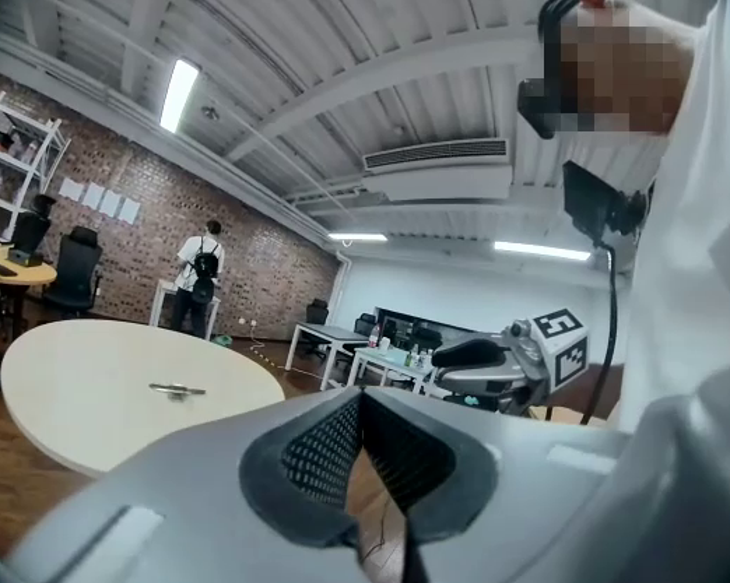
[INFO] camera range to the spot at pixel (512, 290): 2.70m
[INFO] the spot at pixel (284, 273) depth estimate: 3.12m
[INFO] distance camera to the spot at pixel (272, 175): 2.33m
